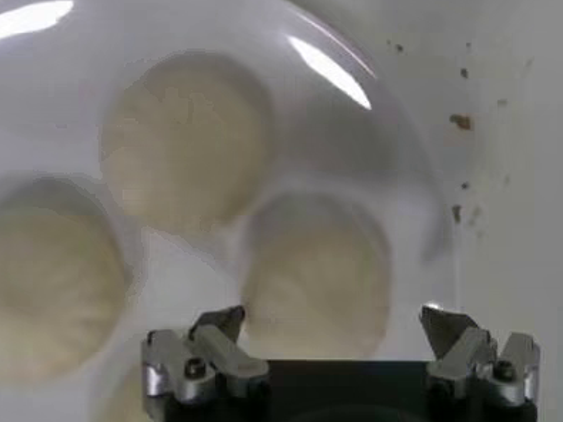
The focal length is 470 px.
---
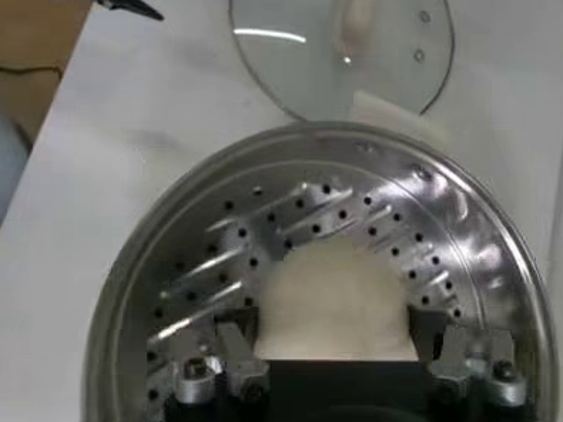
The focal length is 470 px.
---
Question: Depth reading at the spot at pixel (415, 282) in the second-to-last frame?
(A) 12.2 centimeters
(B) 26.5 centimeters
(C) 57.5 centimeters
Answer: (B)

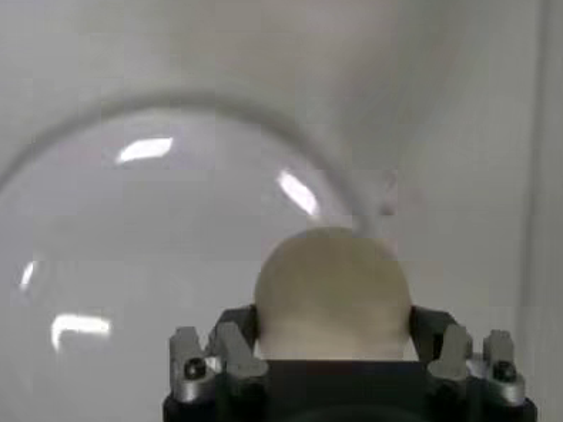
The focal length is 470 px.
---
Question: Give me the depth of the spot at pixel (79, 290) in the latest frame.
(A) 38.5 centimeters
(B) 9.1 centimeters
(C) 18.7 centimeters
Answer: (A)

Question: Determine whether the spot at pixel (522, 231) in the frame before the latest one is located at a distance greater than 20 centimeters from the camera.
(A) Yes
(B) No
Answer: (A)

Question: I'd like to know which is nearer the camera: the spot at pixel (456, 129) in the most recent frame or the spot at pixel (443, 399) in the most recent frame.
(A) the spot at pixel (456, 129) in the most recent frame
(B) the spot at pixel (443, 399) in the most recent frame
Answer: (B)

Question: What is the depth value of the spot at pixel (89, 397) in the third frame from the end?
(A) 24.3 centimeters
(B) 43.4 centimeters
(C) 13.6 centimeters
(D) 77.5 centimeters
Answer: (A)

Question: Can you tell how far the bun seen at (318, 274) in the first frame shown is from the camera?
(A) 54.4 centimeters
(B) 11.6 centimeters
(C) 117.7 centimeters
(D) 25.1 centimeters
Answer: (D)

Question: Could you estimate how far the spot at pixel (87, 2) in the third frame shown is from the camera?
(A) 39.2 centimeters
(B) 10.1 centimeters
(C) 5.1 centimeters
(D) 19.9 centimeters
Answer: (A)

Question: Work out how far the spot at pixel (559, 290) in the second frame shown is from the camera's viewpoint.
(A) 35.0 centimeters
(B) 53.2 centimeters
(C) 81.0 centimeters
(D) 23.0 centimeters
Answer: (B)

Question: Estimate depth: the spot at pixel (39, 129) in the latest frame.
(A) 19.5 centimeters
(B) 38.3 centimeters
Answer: (B)

